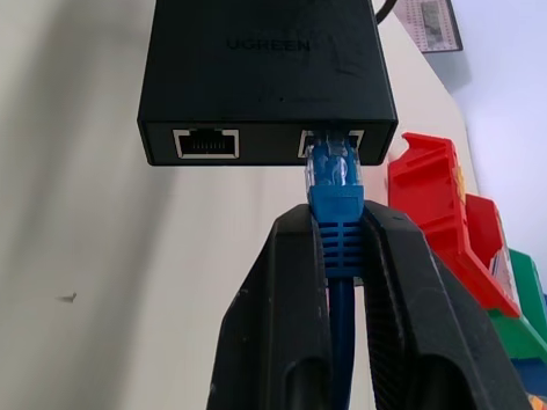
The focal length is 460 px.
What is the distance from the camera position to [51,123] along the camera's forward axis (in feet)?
0.687

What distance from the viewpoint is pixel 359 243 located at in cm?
9.1

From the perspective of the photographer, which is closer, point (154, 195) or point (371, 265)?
point (371, 265)

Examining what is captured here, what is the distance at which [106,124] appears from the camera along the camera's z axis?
0.760 feet

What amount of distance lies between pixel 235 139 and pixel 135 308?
129 mm

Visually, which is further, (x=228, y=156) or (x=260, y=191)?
(x=260, y=191)

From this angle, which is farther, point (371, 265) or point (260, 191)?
point (260, 191)

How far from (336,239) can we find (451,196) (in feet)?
1.197

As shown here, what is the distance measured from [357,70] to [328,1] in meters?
0.031

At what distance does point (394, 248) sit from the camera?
0.244 feet

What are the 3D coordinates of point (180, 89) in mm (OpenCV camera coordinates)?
(-23, -28, 112)

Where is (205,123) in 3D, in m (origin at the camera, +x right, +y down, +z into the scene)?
(-0.016, -0.019, 0.107)

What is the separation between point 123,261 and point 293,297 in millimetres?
166

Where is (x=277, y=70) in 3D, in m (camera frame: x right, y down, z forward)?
(0.001, -0.035, 0.116)

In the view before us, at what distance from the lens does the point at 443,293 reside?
6.6 centimetres

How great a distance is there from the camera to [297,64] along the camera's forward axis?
0.117 m

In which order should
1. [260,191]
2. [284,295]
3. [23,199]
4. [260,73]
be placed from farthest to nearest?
1. [260,191]
2. [23,199]
3. [260,73]
4. [284,295]

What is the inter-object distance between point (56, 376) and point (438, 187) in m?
0.367

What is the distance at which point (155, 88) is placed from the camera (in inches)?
4.40

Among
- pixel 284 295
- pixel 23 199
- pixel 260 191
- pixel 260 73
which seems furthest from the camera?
pixel 260 191

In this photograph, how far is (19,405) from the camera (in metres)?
0.167

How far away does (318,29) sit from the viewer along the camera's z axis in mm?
127

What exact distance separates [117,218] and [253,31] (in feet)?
0.426
